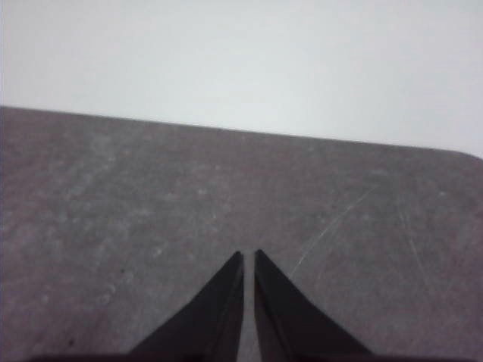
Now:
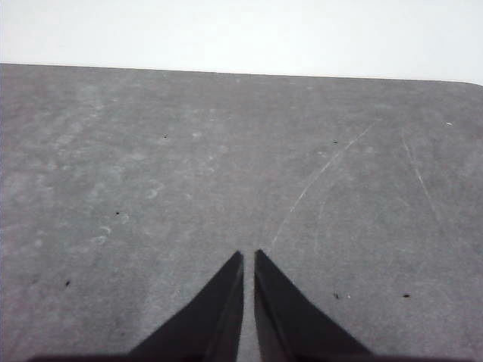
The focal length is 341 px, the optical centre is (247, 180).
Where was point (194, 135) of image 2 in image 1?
[200, 192]
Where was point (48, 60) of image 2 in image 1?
[65, 108]
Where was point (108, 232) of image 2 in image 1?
[113, 290]
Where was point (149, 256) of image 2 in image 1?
[151, 319]
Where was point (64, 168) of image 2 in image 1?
[74, 221]
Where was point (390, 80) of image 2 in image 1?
[387, 146]
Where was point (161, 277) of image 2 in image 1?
hidden
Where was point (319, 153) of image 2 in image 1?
[318, 217]
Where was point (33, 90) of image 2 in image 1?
[49, 138]
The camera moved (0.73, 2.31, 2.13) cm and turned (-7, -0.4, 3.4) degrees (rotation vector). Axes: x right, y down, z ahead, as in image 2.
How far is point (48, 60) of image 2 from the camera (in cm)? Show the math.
In image 1: (65, 108)
Lens distortion: small
With the camera's turn undone = (65, 108) rotated by (7, 0.4, -3.4) degrees = (57, 75)
Disparity in y = 75 - 60 = 15 px
Pixels from centre = 75 - 180 = -105 px
Depth = (focal length * move down - pixels from centre * move ahead) / disparity = (341 * 2.31 - (-105) * 2.13) / 15 = (787.71 - (-223.65)) / 15 = 1011.36 / 15 = 67.4 cm
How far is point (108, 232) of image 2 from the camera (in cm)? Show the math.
In image 1: (113, 290)
Lens distortion: small
With the camera's turn undone = (113, 290) rotated by (7, 0.4, -3.4) degrees = (125, 253)
Disparity in y = 253 - 232 = 21 px
Pixels from centre = 253 - 180 = 73 px
Depth = (focal length * move down - pixels from centre * move ahead) / disparity = (341 * 2.31 - 73 * 2.13) / 21 = (787.71 - 155.49) / 21 = 632.22 / 21 = 30.1 cm
